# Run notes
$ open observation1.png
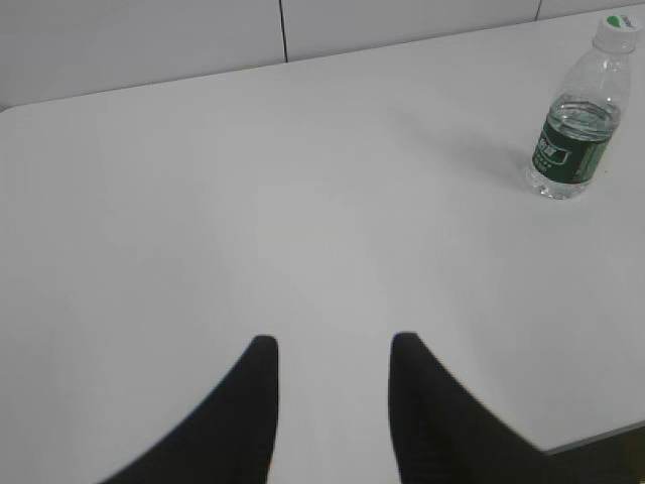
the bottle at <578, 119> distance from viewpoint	43.9 centimeters
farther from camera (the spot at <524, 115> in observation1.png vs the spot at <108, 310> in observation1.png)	The spot at <524, 115> in observation1.png
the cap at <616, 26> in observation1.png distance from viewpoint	39.9 centimeters
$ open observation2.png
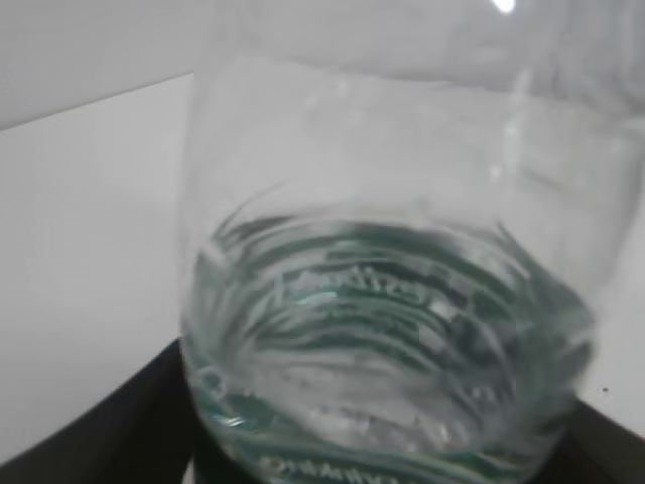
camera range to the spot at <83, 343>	18.7 centimeters
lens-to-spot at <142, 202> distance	28.8 centimeters
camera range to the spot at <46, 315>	19.9 centimeters
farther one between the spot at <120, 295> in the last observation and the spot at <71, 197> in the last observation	The spot at <71, 197> in the last observation
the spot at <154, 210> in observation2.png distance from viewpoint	28.1 centimeters
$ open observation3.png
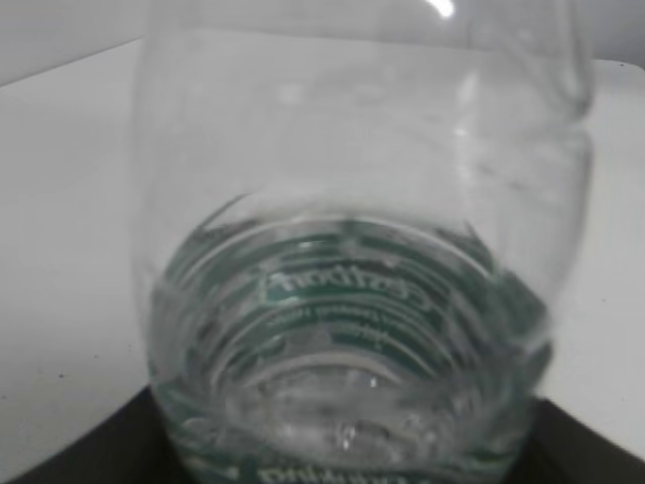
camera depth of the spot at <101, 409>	16.5 centimeters
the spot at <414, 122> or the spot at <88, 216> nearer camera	The spot at <88, 216>
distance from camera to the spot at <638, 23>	57.2 centimeters
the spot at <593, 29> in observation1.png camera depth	73.7 centimeters
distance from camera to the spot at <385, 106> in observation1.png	62.8 centimeters
